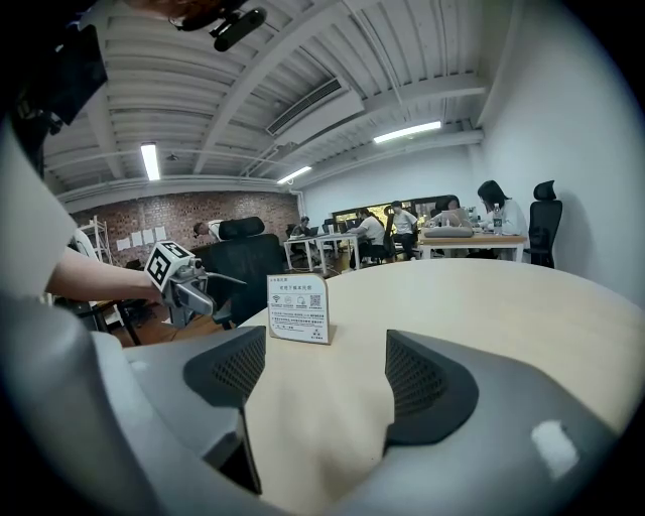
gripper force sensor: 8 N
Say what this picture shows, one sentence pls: It's a fisheye view from a gripper over a pale round-edged table with a small sign on it, in an office where people are working at desks.
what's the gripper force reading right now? The gripper force sensor reads 8 N.
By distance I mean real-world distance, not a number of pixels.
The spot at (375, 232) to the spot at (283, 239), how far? Roughly 3.50 metres.
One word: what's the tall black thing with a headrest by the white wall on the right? Chair
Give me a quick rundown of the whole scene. A gripper's two dark, textured jaws are open over a light wooden table with a small printed sign standing on it. On the left, an arm reaches in next to a device with a black and white marker cube. Behind that is an office with people at desks, a brick wall and a white beamed ceiling.
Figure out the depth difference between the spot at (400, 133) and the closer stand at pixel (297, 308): Roughly 1.67 metres.
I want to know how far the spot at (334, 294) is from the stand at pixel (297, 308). Roughly 0.17 metres.
